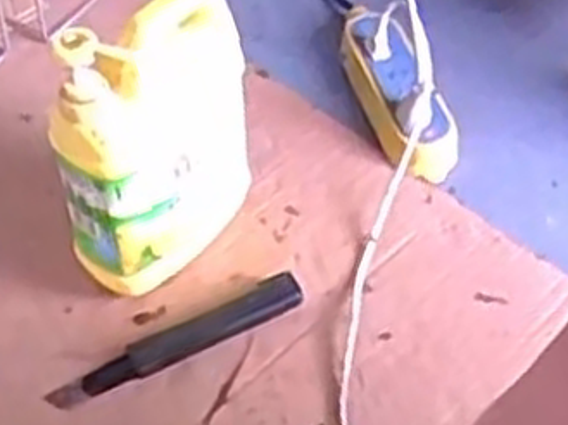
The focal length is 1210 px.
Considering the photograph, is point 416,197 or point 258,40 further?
point 258,40

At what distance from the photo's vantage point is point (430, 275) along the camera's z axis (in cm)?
93.1

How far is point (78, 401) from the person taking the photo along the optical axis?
2.855 ft

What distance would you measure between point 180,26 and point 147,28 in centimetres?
2.5

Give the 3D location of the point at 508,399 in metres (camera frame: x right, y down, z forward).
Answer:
(0.086, 0.072, 0.467)

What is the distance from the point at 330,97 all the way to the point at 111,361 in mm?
320

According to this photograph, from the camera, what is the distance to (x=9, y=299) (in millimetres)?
934

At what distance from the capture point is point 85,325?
911 millimetres

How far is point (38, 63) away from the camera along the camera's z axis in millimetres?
1073

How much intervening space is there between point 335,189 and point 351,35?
0.159 metres

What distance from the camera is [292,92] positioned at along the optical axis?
1062mm

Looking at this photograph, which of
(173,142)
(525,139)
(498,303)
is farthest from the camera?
(525,139)

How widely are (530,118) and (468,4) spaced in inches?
6.40

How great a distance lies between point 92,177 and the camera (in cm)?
81.7

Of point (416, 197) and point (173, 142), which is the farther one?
point (416, 197)

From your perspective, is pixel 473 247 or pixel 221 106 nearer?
pixel 221 106

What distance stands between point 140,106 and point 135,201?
0.232ft

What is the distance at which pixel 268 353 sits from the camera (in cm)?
89.1

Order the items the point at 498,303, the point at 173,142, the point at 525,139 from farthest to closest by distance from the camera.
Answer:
the point at 525,139, the point at 498,303, the point at 173,142

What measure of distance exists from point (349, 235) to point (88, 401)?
239 mm

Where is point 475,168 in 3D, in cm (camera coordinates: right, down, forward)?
(16.0, -3.7, 100.4)

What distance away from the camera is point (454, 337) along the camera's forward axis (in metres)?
0.901

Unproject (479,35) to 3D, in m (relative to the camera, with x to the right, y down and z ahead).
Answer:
(0.182, -0.165, 1.118)
